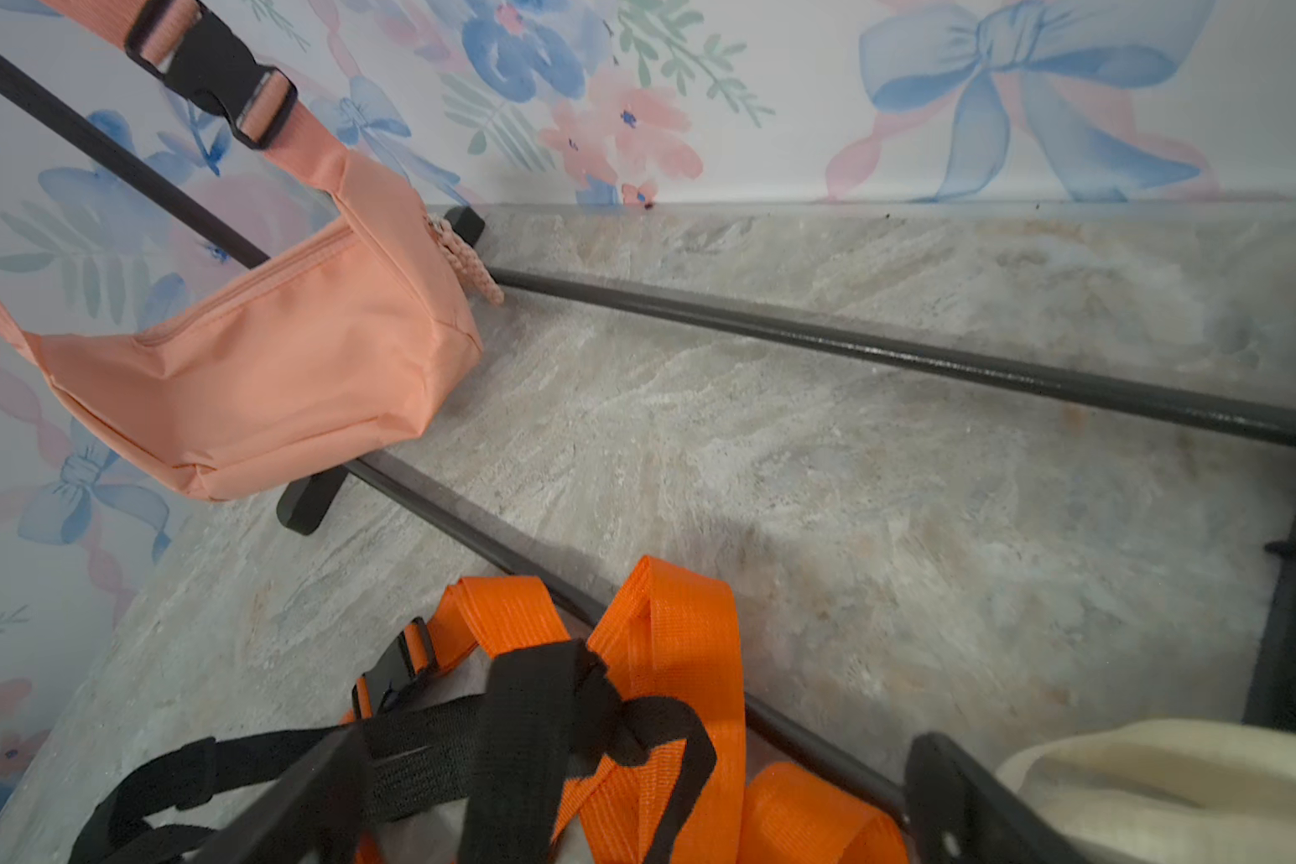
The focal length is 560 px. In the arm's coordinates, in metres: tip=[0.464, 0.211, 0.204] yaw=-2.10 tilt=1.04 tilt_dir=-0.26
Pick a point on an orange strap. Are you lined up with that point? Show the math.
Orange strap: at (785, 844)
Spot straight below the gripper: (812, 779)
Error right in the image ≈ -0.010 m
Error up in the image ≈ -0.019 m
Image right, in the arm's axes = (cos(yaw), sin(yaw)) = (cos(-2.10), sin(-2.10)) = (-0.505, -0.863)
Image up, in the arm's axes = (-sin(yaw), cos(yaw)) = (0.863, -0.505)
Move = error right × image right + error up × image up = -0.010 × (-0.505, -0.863) + (-0.019) × (0.863, -0.505) = (-0.011, 0.018) m
Goal = tip + move = (0.464, 0.211) + (-0.011, 0.018) = (0.453, 0.229) m
Distance to move = √((-0.011)² + 0.018²) = 0.021 m
Lined up (within 0.02 m)? 0.021 ≥ 0.02, so no
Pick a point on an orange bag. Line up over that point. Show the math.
Orange bag: at (309, 368)
Spot straight below the gripper: (812, 779)
Error right in the image ≈ -0.312 m
Error up in the image ≈ 0.239 m
Image right, in the arm's axes = (cos(yaw), sin(yaw)) = (cos(-2.10), sin(-2.10)) = (-0.505, -0.863)
Image up, in the arm's axes = (-sin(yaw), cos(yaw)) = (0.863, -0.505)
Move = error right × image right + error up × image up = -0.312 × (-0.505, -0.863) + 0.239 × (0.863, -0.505) = (0.364, 0.149) m
Goal = tip + move = (0.464, 0.211) + (0.364, 0.149) = (0.828, 0.360) m
Distance to move = √(0.364² + 0.149²) = 0.393 m
Lined up already (within 0.02 m)? 0.393 ≥ 0.02, so no
